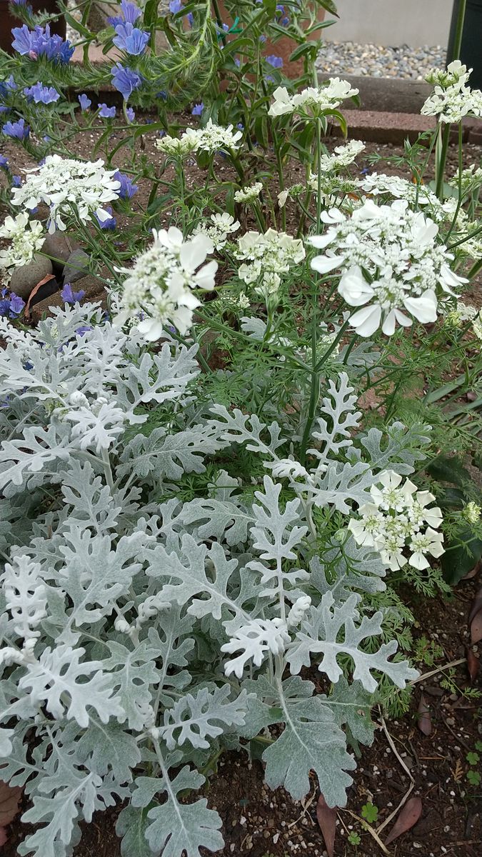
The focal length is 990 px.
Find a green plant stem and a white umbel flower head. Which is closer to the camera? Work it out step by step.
Green plant stem: at (442, 159), depth ≈ 84.8 cm
White umbel flower head: at (387, 265), depth ≈ 58.4 cm
Comparison: 58.4 < 84.8
Closer to the camera: white umbel flower head
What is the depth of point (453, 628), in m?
0.803
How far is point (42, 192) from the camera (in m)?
0.673
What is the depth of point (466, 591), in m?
0.823
